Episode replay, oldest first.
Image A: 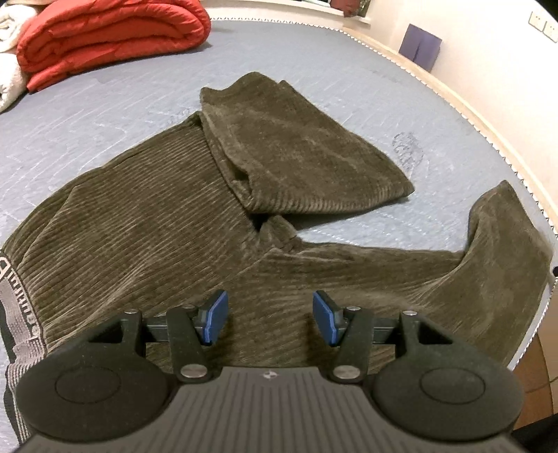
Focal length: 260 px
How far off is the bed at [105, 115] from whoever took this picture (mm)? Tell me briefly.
Depth: 354 mm.
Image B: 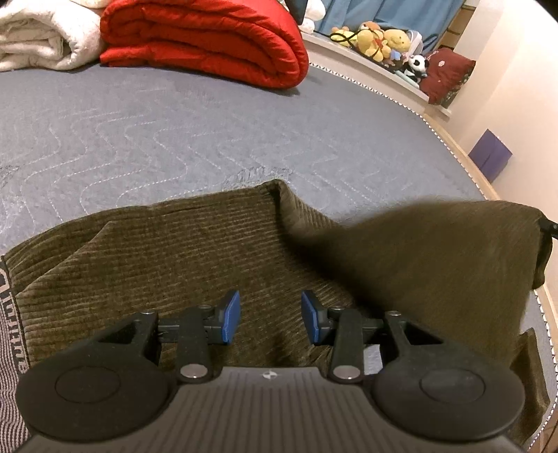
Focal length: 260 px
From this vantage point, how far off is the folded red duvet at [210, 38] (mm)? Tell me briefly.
Close to 480 mm.
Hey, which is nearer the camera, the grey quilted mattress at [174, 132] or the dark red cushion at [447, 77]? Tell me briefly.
the grey quilted mattress
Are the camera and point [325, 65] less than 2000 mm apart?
Yes
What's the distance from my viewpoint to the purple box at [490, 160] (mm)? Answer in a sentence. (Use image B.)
I'd estimate 916 mm.
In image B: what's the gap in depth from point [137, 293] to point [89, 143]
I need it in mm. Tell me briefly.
100 mm farther.
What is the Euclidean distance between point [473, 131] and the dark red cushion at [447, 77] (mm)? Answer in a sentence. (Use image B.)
It comes to 411 mm.
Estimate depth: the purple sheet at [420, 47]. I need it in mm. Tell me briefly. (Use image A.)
About 889 mm.
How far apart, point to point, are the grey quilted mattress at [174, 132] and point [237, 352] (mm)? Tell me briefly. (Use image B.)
~340 mm
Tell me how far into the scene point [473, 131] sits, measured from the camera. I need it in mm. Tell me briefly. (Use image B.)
Somewhere near 1137 mm.
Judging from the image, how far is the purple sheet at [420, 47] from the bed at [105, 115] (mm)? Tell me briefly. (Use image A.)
Somewhere around 1382 mm.
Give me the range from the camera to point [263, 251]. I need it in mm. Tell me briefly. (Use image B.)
Around 264 mm.
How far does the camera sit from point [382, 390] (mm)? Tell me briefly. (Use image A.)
Close to 51 mm.
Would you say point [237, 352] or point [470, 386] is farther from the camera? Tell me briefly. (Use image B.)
point [237, 352]
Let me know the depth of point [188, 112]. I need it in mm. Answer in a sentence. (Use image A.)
Its depth is about 378 mm.
